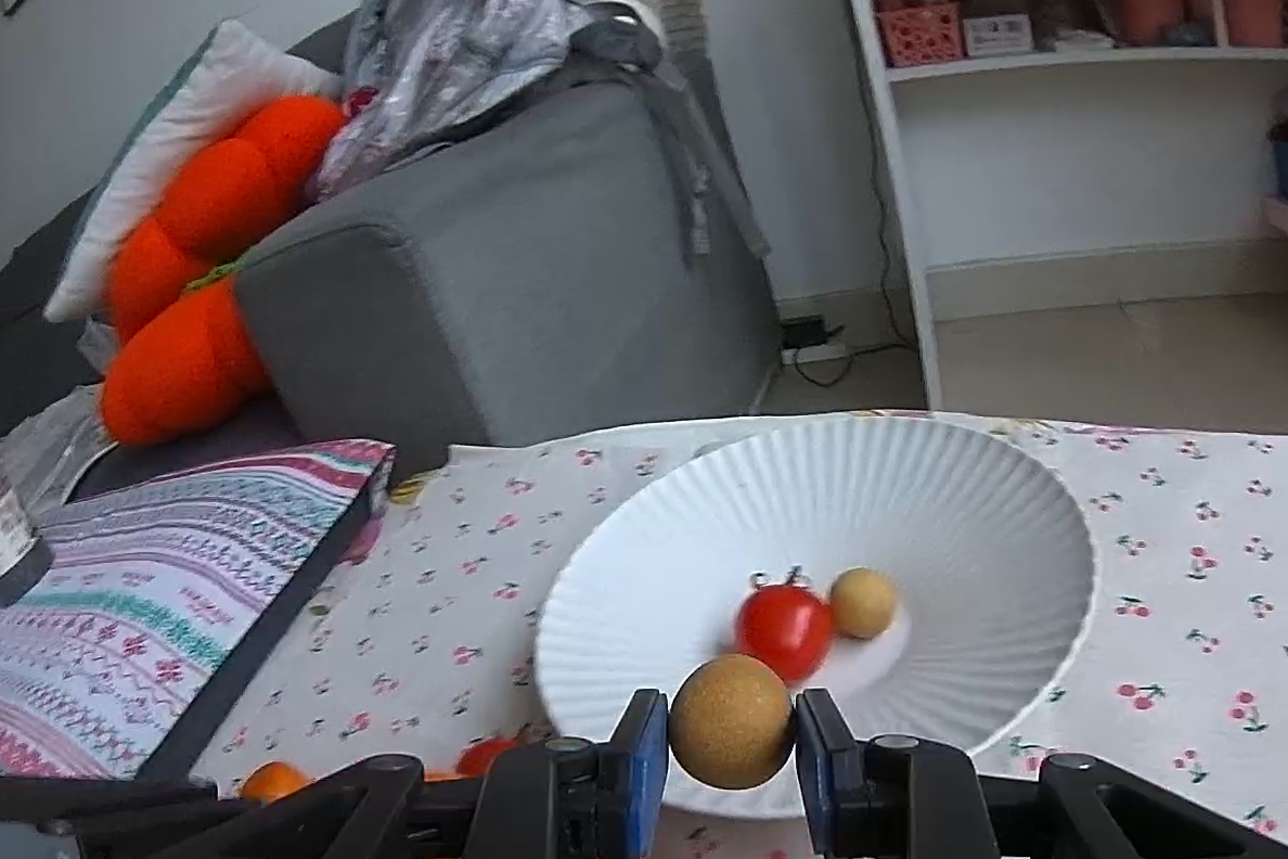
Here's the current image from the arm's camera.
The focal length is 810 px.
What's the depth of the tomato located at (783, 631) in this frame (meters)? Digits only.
0.293
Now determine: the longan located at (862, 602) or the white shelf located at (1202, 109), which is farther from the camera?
white shelf
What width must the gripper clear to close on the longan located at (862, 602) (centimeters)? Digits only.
2.7
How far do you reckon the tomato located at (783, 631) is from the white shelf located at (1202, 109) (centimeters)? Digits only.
124.9
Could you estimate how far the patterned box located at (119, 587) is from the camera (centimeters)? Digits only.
40.4
